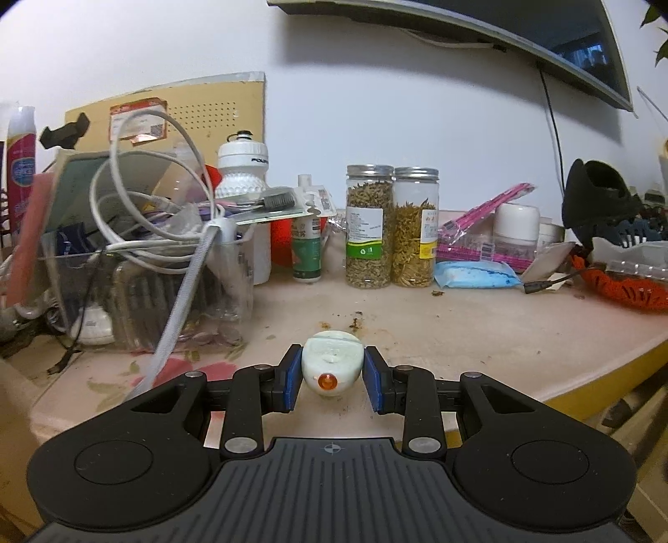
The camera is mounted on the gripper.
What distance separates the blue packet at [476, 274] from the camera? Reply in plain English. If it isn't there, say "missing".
Its depth is about 14.3 inches.
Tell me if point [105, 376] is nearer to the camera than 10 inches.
Yep.
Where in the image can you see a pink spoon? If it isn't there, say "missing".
missing
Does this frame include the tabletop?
Yep.
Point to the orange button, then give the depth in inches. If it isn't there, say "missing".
[327, 381], 5.1 inches
